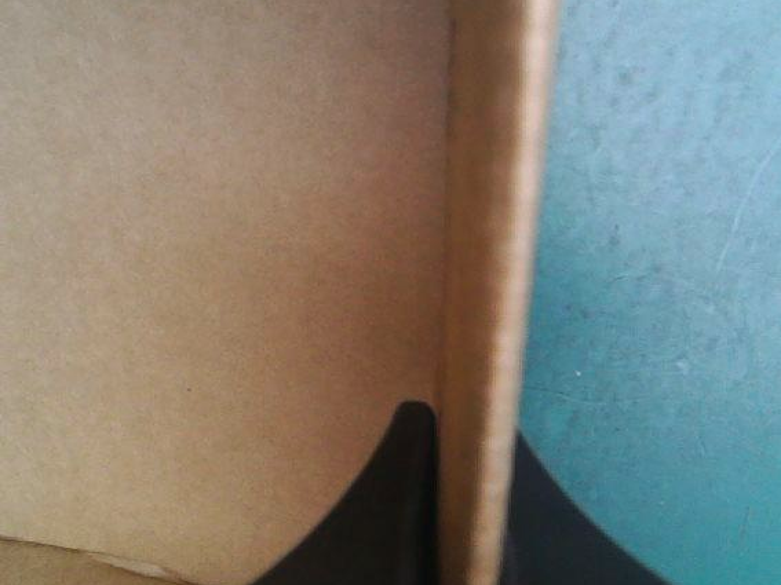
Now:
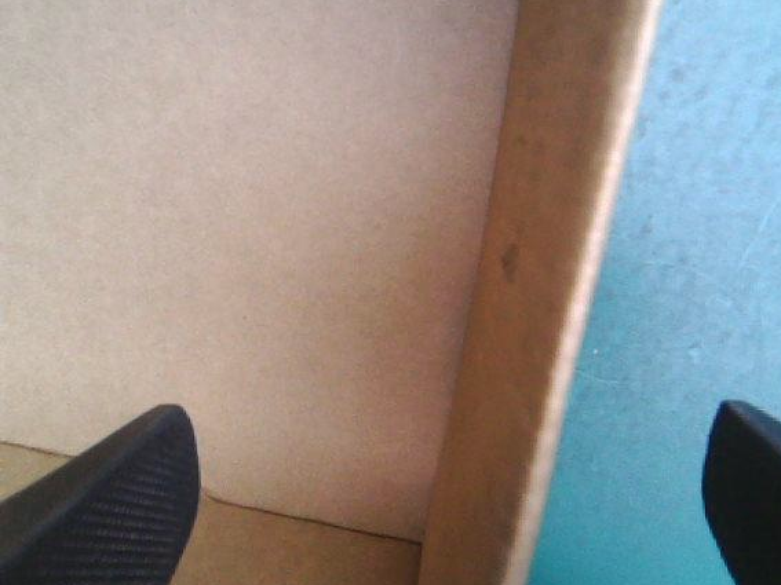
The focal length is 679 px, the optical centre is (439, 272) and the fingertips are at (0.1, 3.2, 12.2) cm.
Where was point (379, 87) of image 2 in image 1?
[306, 127]
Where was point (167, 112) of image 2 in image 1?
[75, 174]
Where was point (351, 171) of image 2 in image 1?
[286, 222]
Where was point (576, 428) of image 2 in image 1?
[571, 456]
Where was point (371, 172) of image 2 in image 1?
[308, 222]
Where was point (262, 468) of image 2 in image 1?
[229, 548]
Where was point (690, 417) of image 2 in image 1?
[687, 431]
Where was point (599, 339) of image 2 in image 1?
[580, 360]
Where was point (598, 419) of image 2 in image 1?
[591, 443]
